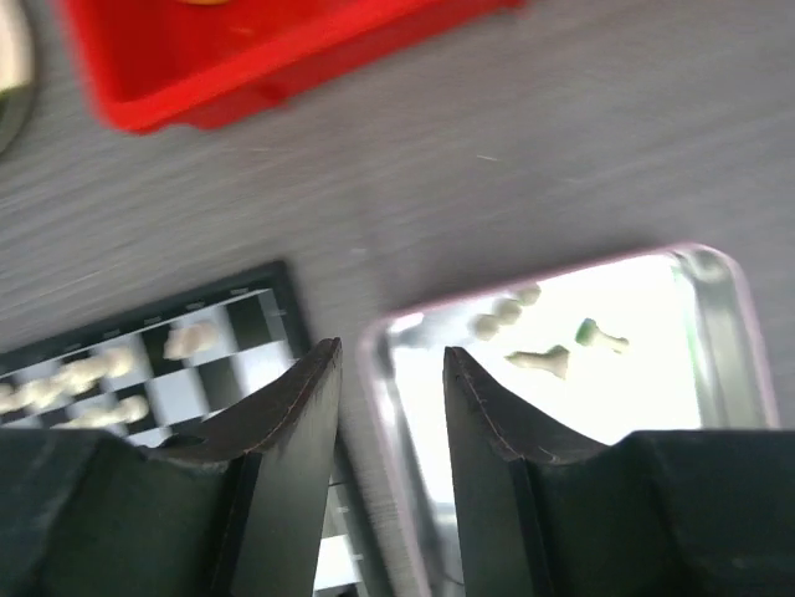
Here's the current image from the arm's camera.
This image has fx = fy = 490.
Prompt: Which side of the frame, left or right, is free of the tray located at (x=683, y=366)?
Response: left

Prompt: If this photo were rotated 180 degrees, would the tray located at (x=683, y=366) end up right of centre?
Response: no

